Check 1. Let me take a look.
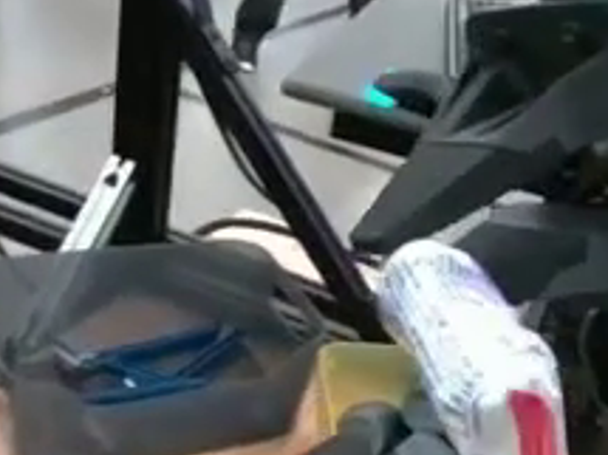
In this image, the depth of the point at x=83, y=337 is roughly 27 inches.
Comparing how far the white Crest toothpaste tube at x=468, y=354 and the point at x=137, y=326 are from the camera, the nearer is the white Crest toothpaste tube at x=468, y=354.
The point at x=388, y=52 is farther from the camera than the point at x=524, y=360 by 43 inches.
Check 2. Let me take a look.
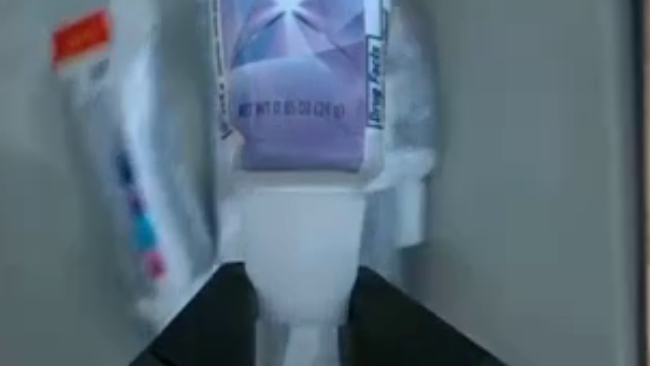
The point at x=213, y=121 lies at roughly 8 inches from the camera.
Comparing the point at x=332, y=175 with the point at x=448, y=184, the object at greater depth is the point at x=448, y=184.
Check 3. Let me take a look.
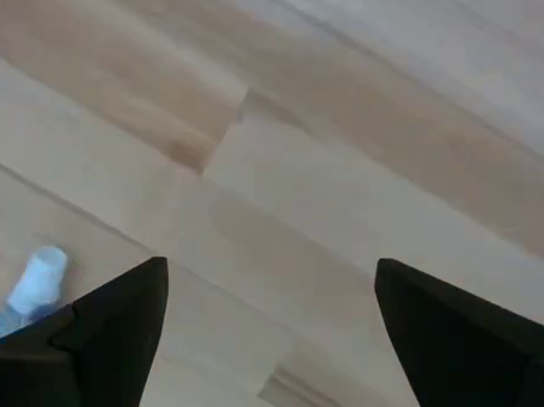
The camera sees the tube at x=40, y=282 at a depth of 7 inches.
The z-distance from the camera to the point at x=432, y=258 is 7 inches.
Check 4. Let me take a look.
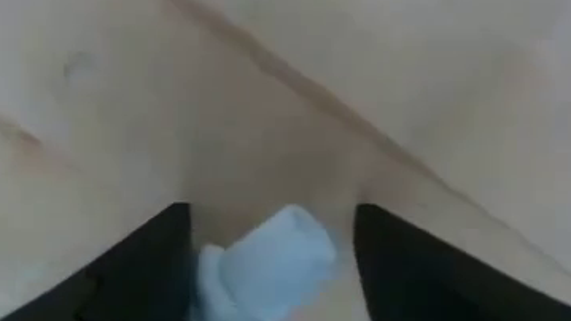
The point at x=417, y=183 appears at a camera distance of 4 inches.
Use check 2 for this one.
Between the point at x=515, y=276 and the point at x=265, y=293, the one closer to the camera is the point at x=265, y=293.
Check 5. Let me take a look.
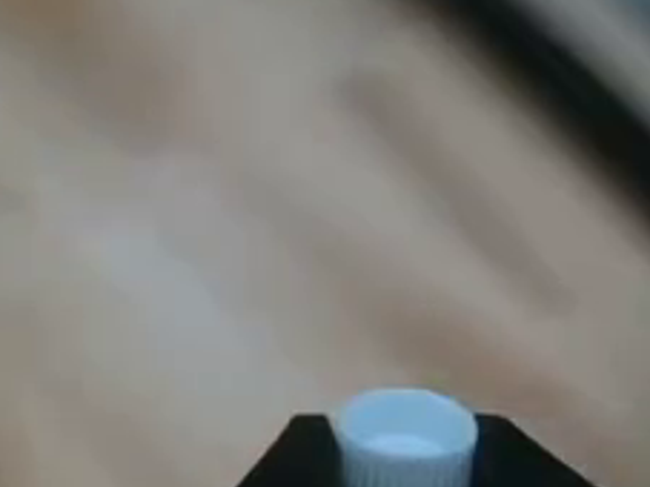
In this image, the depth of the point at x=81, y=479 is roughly 11 inches.
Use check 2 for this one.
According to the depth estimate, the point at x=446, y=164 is 8 inches from the camera.
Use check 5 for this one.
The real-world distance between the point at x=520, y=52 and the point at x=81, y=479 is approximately 8 inches.
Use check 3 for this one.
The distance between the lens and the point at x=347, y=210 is 7 inches.
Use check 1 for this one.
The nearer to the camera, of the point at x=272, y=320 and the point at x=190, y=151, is the point at x=272, y=320.
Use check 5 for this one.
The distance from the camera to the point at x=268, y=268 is 12 inches.
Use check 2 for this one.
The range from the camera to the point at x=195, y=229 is 7 inches.
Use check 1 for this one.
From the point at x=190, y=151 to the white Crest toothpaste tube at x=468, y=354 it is 27 inches.
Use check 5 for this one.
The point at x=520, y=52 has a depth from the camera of 12 inches.
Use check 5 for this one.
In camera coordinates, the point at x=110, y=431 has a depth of 11 inches.
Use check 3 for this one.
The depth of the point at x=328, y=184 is 7 inches.
